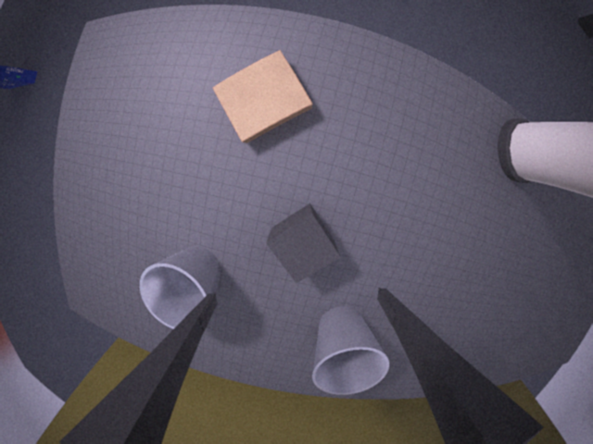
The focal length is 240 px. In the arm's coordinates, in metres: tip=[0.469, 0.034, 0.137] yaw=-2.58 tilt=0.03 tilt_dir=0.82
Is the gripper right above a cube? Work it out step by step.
Cube: at (302, 243)
Where the gripper would land: (298, 251)
Gap right in the image ~ 0.003 m
Gap up in the image ~ 0.007 m
Image right, in the arm's axes = (cos(yaw), sin(yaw)) = (cos(-2.58), sin(-2.58)) = (-0.846, -0.533)
Image up, in the arm's axes = (-sin(yaw), cos(yaw)) = (0.533, -0.846)
Move = gap right * image right + gap up * image up = 0.003 * (-0.846, -0.533) + 0.007 * (0.533, -0.846) = (0.001, -0.008) m
New position = tip + move = (0.469, 0.034) + (0.001, -0.008) = (0.470, 0.026) m
Length of the move = sqrt(0.001**2 + (-0.008)**2) = 0.008 m
Lined up (within 0.02 m)? 0.008 < 0.02, so yes
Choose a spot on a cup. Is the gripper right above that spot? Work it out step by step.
Cup: at (175, 287)
Where the gripper would land: (298, 251)
Gap right in the image ~ -0.149 m
Gap up in the image ~ -0.056 m
Image right, in the arm's axes = (cos(yaw), sin(yaw)) = (cos(-2.58), sin(-2.58)) = (-0.846, -0.533)
Image up, in the arm's axes = (-sin(yaw), cos(yaw)) = (0.533, -0.846)
Move = gap right * image right + gap up * image up = -0.149 * (-0.846, -0.533) + (-0.056) * (0.533, -0.846) = (0.096, 0.127) m
New position = tip + move = (0.469, 0.034) + (0.096, 0.127) = (0.565, 0.161) m
Length of the move = sqrt(0.096**2 + 0.127**2) = 0.159 m
Lined up (within 0.02 m)? 0.159 >= 0.02, so no
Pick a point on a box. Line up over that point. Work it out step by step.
Box: at (262, 96)
Where the gripper would land: (298, 251)
Gap right in the image ~ -0.031 m
Gap up in the image ~ 0.145 m
Image right, in the arm's axes = (cos(yaw), sin(yaw)) = (cos(-2.58), sin(-2.58)) = (-0.846, -0.533)
Image up, in the arm's axes = (-sin(yaw), cos(yaw)) = (0.533, -0.846)
Move = gap right * image right + gap up * image up = -0.031 * (-0.846, -0.533) + 0.145 * (0.533, -0.846) = (0.104, -0.106) m
New position = tip + move = (0.469, 0.034) + (0.104, -0.106) = (0.573, -0.072) m
Length of the move = sqrt(0.104**2 + (-0.106)**2) = 0.148 m
Lined up to begin with (within 0.02 m)? 0.148 >= 0.02, so no
